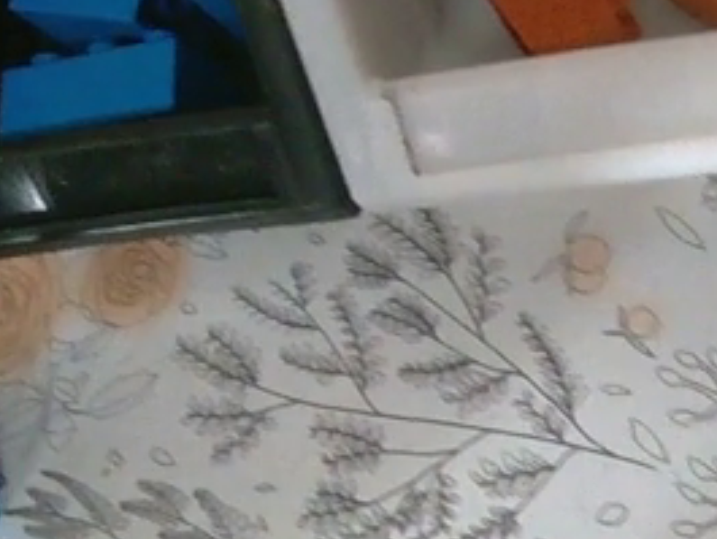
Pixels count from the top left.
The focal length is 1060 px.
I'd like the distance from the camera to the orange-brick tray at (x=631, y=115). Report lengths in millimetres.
199
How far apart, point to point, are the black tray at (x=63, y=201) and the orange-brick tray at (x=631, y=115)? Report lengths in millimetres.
132
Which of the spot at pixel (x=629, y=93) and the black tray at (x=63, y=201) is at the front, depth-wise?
spot at pixel (x=629, y=93)
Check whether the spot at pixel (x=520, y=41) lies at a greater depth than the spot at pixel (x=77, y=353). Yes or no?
No.
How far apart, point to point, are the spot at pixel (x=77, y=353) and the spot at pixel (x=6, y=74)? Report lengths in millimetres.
72
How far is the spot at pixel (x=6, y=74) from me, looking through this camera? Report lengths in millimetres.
273
